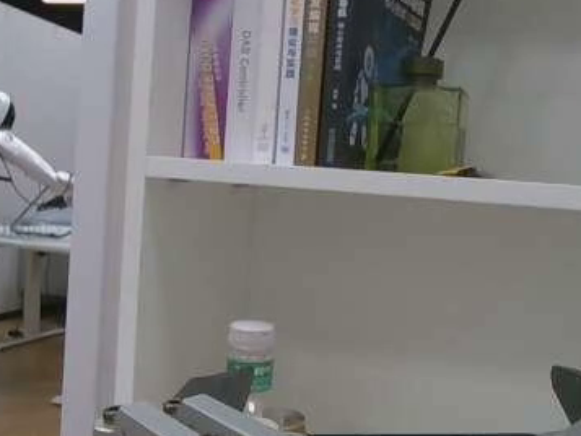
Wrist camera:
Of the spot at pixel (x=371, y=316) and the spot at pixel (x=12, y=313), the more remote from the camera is the spot at pixel (x=12, y=313).
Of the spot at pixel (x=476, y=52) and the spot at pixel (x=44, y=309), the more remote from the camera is the spot at pixel (x=44, y=309).
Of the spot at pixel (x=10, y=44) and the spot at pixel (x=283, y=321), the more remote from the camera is the spot at pixel (x=10, y=44).
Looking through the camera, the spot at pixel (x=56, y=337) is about 4.11 metres away.
